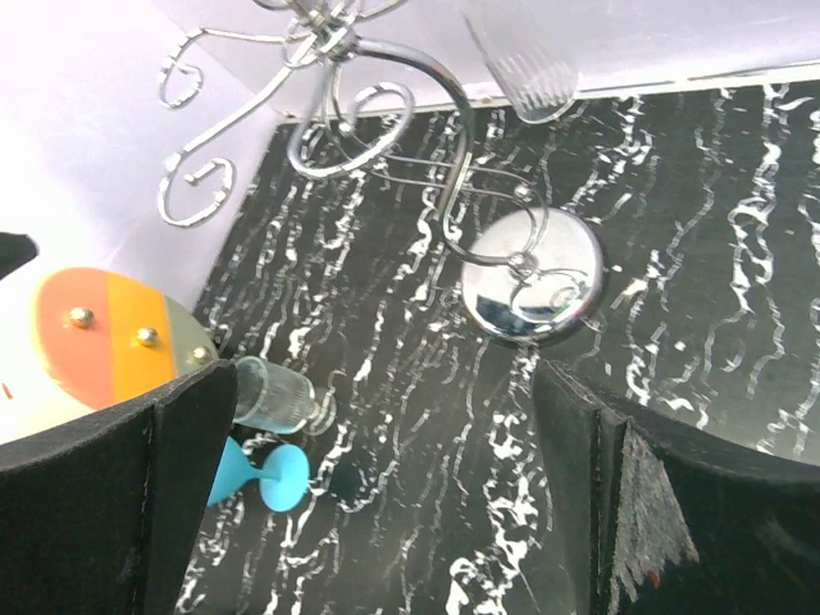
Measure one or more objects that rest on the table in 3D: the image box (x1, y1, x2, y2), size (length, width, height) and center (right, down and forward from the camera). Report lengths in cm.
1. round silver disc: [461, 209, 603, 343]; [13.4, 13.0, 2.9]; [11.6, -2.9, 48.8] cm

